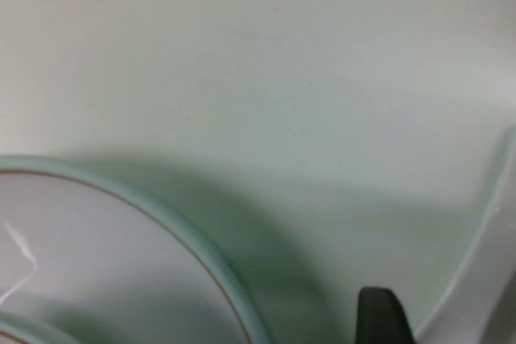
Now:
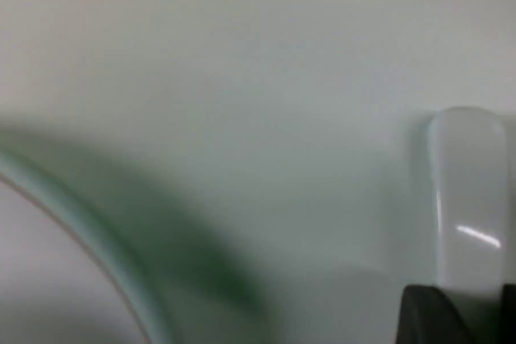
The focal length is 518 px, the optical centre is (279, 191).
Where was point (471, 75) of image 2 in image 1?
[454, 65]
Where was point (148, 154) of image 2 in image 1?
[215, 166]
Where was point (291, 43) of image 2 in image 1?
[309, 64]
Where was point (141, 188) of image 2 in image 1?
[214, 193]
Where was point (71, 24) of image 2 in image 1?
[145, 79]
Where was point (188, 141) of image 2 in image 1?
[243, 152]
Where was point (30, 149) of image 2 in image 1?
[130, 176]
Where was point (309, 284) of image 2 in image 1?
[351, 247]
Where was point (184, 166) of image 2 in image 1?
[243, 171]
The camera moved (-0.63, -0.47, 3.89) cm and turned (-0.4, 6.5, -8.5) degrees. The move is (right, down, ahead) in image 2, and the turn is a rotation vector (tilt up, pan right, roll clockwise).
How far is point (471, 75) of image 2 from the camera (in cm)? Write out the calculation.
Same point in image 1: (454, 65)
Lens distortion: small
Without the rotation = (454, 65) rotated by (0.4, -6.5, 8.5) degrees = (407, 88)
Parallax in x = 407 − 471 = -64 px
Pixels from centre = 407 − 279 = 128 px
Depth = (focal length × move right − pixels from centre × move ahead) ÷ parallax = (518 × (-0.63) − 128 × 3.89) ÷ (-64) = (-326.34 − 497.92) ÷ (-64) = -824.26 ÷ (-64) = 12.9 cm
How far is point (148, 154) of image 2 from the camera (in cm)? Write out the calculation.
Same point in image 1: (215, 166)
Lens distortion: small
Without the rotation = (215, 166) rotated by (0.4, -6.5, 8.5) degrees = (159, 148)
Parallax in x = 159 − 148 = 11 px
Pixels from centre = 159 − 279 = -120 px
Depth = (focal length × move right − pixels from centre × move ahead) ÷ parallax = (518 × (-0.63) − (-120) × 3.89) ÷ 11 = (-326.34 − (-466.8)) ÷ 11 = 140.46 ÷ 11 = 12.8 cm
